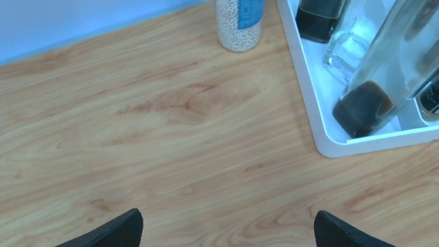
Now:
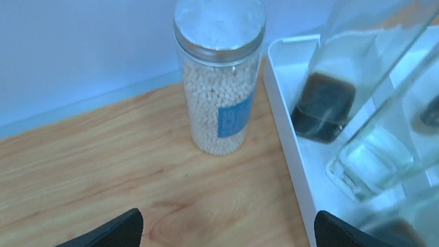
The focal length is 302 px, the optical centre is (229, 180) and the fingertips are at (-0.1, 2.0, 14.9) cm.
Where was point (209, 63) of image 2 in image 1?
out of view
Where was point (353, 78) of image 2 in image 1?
out of view
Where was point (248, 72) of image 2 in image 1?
out of view
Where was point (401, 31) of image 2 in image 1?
out of view
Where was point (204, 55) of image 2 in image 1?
out of view
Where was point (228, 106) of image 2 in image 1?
out of view
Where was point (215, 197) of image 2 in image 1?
[236, 80]
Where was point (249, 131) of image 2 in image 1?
[263, 35]
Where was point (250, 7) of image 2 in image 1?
out of view
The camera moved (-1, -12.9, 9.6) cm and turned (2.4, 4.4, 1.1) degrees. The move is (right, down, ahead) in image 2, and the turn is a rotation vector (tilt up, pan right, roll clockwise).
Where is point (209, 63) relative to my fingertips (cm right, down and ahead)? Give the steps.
In image 1: out of view, so can't triangulate
Depth by eye ≈ 18.5 cm
Right of the camera = (x − centre x) × depth / focal length = (209 − 229) × 18.5 / 302 = -1.2 cm
Down from the camera = (y − centre y) × depth / focal length = (63 − 180) × 18.5 / 302 = -7.2 cm
From the fingertips = (right, down, depth) − fingertips = (-1.2, -7.2, 18.5) − (-0.1, 2.0, 14.9) = (-1.1, -9.2, 3.6) cm
If I closed now, would that point be between the fingertips? no
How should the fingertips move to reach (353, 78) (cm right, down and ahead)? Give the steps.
In image 1: out of view, so can't triangulate
Depth by eye ≈ 22.7 cm
Right of the camera ≈ 9.4 cm
Down from the camera ≈ -7.8 cm
From the fingertips = (right, down, depth) − fingertips = (9.4, -7.8, 22.7) − (-0.1, 2.0, 14.9) = (9.5, -9.8, 7.8) cm
If I closed now, would that point be between the fingertips? no
